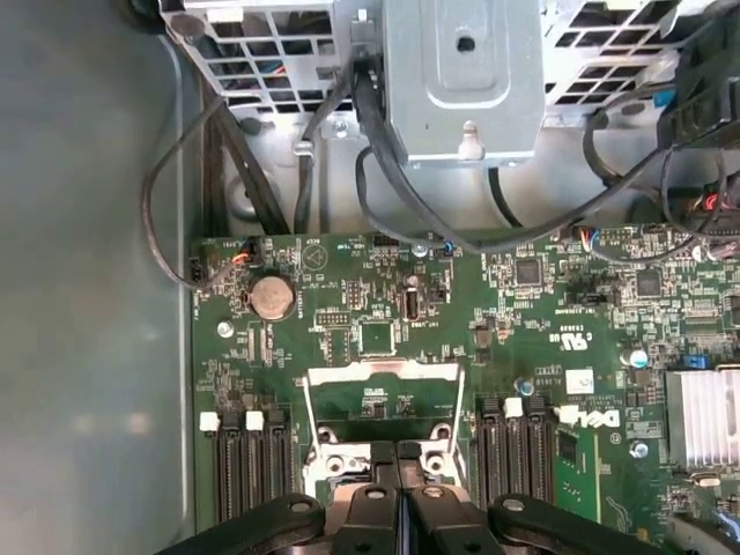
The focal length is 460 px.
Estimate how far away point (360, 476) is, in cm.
20.5
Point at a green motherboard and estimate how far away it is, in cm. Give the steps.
Position in the image: (535, 359)
Edge pixels: (193, 388), (715, 388)
Span in pixels = 715 - 193 = 522 px
Actual span ~ 24.1 cm
Depth = focal length * actual span / span in pixels = 460 * 24.1 / 522 = 21.2 cm
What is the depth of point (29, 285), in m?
0.119
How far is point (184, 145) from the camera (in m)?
0.218
